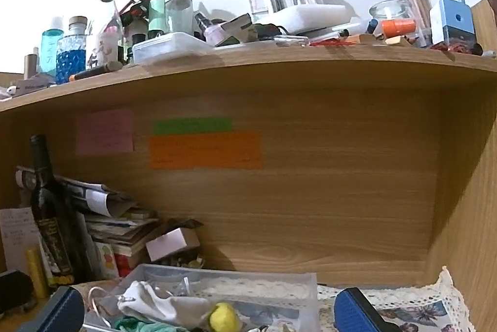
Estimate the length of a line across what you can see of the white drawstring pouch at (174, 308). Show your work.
Real size ≈ 10.9 cm
Edges: (121, 294), (207, 317)
Size in pixels = √((207 − 121)² + (317 − 294)²) = 89 px
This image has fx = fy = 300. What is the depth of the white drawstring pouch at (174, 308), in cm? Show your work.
Distance = focal length × real size / size in pixels = 300 × 10.9 / 89 = 36.7 cm
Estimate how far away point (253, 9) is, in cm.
39.8
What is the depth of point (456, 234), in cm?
32.7
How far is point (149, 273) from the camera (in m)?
0.448
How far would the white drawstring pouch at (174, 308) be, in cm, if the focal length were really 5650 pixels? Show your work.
Distance = focal length × real size / size in pixels = 5650 × 10.9 / 89 = 692.0 cm
